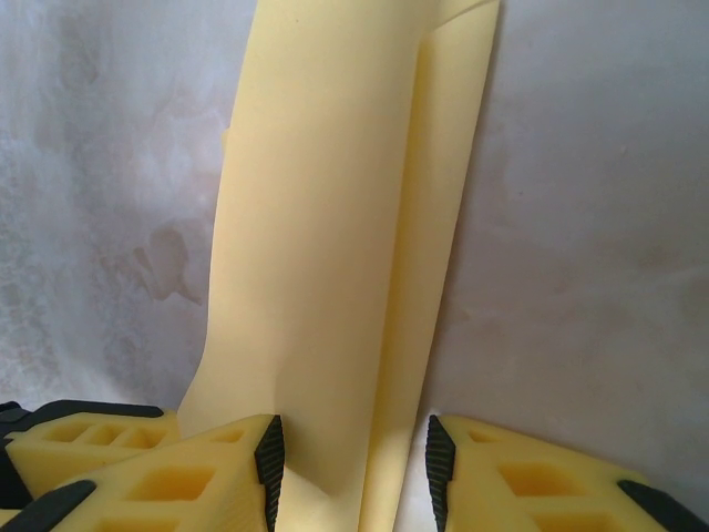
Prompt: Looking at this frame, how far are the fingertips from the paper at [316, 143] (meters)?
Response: 0.061 m.

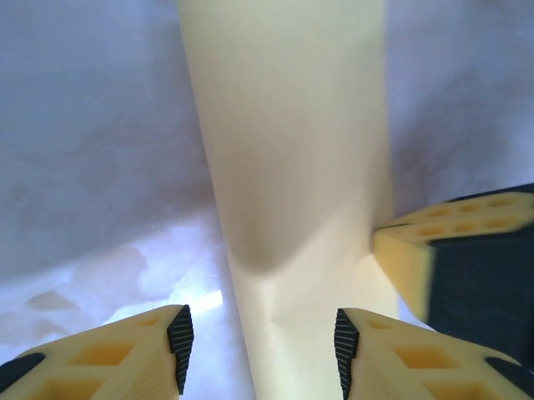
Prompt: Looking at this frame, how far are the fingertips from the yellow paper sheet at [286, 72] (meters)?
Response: 0.091 m.

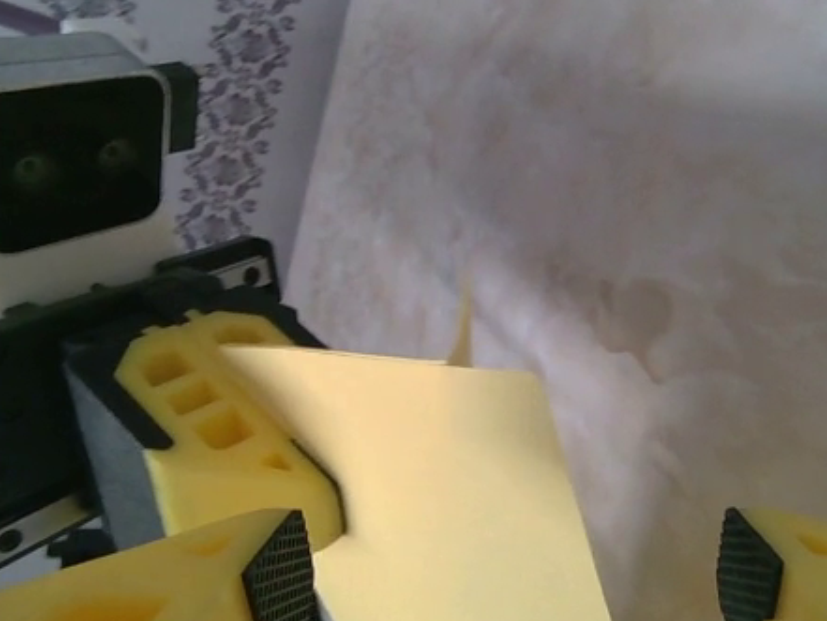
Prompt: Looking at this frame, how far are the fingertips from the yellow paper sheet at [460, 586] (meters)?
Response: 0.051 m.

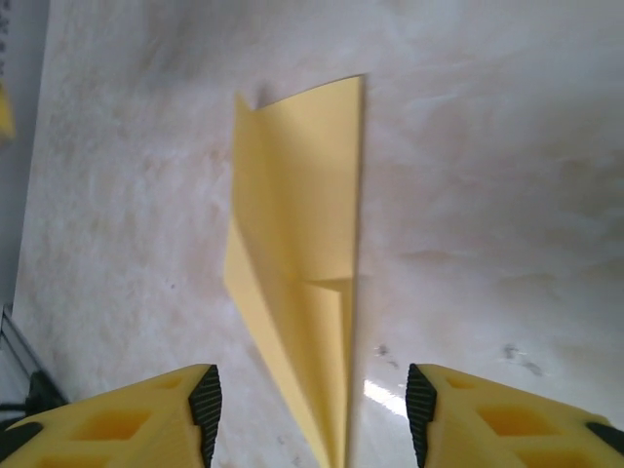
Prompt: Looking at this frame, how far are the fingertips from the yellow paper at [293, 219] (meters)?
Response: 0.123 m.

